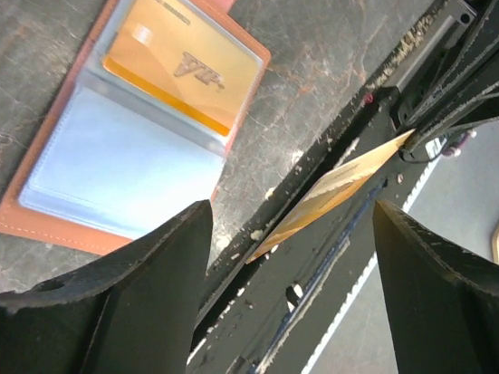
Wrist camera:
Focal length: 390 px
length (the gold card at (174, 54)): 8.5 cm.
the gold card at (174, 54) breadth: 5.7 cm.
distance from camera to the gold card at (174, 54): 22.0 cm.
